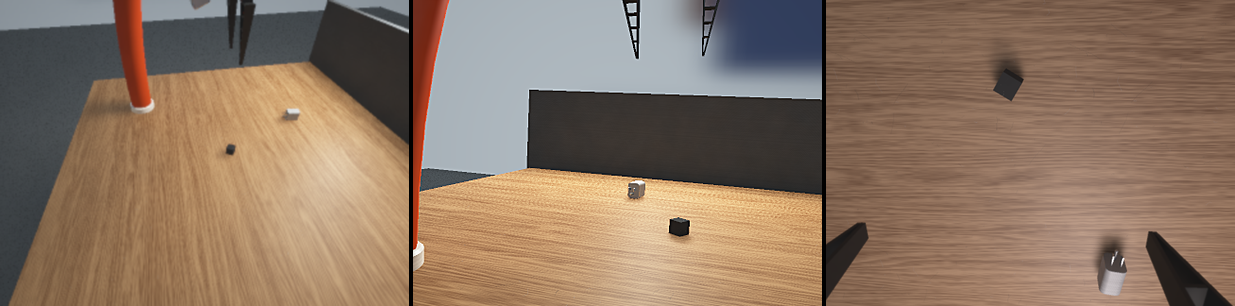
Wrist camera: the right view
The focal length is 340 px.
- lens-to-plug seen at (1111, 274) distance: 436 millimeters
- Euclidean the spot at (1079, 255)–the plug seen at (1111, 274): 54 millimeters
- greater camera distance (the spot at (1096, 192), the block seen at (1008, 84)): the spot at (1096, 192)
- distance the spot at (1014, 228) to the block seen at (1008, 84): 203 millimeters
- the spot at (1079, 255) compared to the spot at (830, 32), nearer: the spot at (830, 32)
